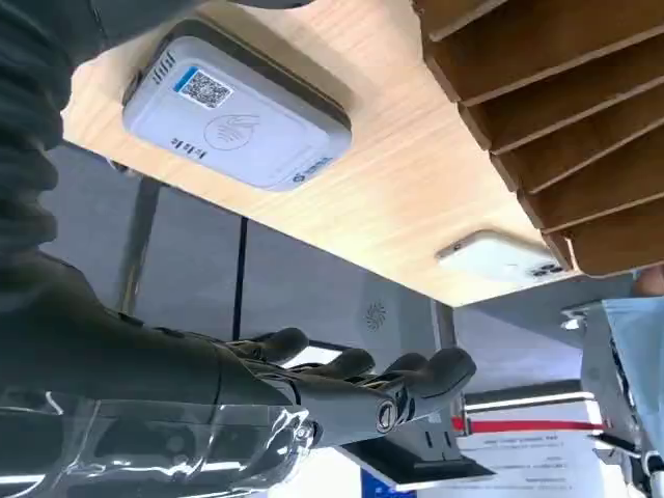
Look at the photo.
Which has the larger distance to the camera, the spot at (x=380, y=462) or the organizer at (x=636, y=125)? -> spot at (x=380, y=462)
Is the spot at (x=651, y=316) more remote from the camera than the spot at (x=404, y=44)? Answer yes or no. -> Yes
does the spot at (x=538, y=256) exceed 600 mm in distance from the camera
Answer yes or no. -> No
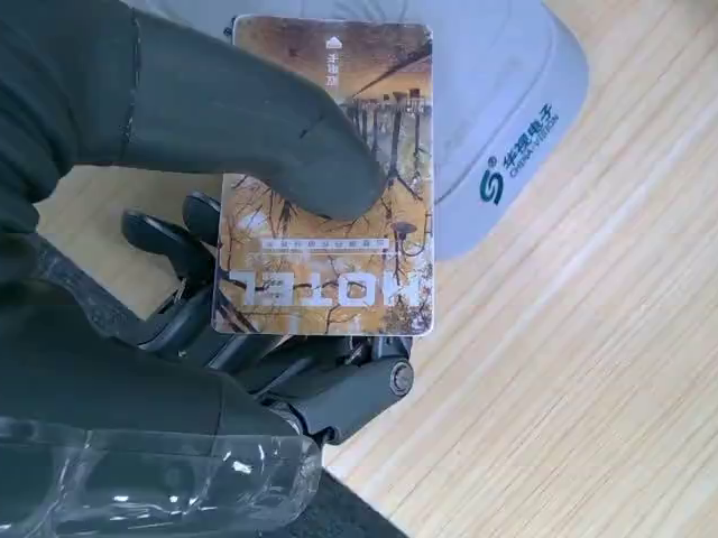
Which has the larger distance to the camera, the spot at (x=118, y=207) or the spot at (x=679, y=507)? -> spot at (x=679, y=507)
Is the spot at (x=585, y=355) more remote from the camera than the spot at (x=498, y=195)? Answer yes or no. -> Yes
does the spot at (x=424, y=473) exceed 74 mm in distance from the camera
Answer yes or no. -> Yes
